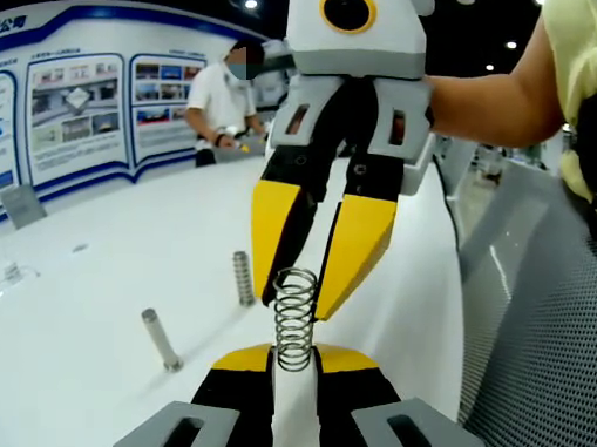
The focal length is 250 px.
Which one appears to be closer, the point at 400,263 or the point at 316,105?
the point at 316,105

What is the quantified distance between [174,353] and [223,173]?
96.0 centimetres

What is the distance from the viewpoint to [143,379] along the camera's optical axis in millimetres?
140

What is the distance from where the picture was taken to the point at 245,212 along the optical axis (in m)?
0.510

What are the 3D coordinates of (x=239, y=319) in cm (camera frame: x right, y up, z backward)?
(-5.5, -9.1, -21.9)

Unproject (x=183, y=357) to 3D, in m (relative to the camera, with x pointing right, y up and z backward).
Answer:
(-0.095, -0.112, -0.170)

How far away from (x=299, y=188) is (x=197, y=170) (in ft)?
3.980

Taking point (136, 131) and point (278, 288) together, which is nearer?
point (278, 288)

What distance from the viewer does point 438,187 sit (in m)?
0.746

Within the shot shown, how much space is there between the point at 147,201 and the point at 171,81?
2.028 meters

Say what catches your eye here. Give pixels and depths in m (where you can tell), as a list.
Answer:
- bare metal pin [156,339]: 0.141 m
- upright coil spring [297,313]
- white table [81,282]: 0.251 m

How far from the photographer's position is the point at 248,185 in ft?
2.472

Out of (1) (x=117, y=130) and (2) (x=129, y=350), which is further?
(1) (x=117, y=130)

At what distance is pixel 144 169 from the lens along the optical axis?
1.962m

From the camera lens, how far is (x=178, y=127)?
7.144 ft

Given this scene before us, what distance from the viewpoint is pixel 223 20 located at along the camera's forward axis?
7.141ft

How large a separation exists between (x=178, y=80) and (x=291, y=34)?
2.618 meters

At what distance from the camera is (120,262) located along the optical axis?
311 mm
